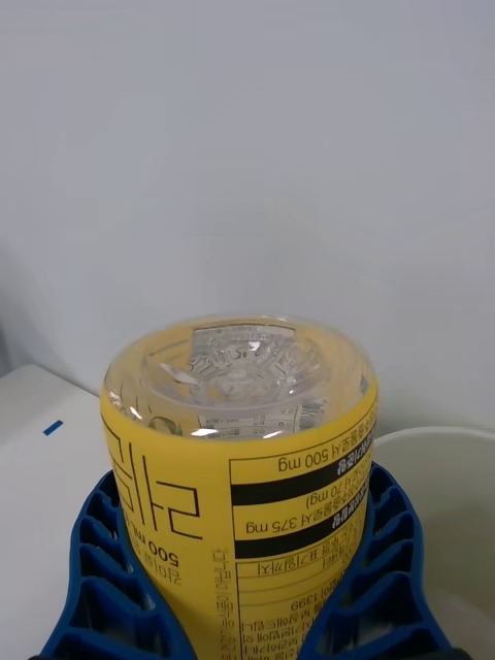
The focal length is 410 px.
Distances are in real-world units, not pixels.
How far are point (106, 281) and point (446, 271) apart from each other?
0.436 meters

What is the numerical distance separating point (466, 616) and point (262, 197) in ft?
1.515

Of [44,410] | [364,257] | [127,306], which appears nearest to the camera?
[364,257]

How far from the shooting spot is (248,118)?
324 millimetres

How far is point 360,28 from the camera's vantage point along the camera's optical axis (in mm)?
254

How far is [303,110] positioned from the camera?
298mm

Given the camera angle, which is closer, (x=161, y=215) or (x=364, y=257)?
(x=364, y=257)

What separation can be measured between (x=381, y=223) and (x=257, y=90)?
140 mm

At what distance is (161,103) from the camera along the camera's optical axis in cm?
36.4

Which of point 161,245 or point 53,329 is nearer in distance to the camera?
point 161,245

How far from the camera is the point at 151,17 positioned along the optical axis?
329 millimetres

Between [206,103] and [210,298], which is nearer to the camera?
[206,103]

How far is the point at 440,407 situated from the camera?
1.137 ft

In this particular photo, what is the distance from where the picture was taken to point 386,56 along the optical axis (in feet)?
0.829

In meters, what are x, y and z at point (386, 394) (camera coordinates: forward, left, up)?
(0.378, -0.131, -0.060)

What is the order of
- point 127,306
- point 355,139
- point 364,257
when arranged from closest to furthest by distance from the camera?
point 355,139, point 364,257, point 127,306

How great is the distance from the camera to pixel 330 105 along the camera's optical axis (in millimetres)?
285

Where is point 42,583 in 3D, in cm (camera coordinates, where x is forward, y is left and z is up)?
(48.8, 24.8, -30.8)

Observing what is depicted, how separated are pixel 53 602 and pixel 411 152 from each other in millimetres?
587

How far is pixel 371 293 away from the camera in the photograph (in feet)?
1.107

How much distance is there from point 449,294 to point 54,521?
0.568 meters

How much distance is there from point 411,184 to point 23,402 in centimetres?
77.5

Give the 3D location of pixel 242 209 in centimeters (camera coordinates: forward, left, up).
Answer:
(37.1, 0.3, 11.1)
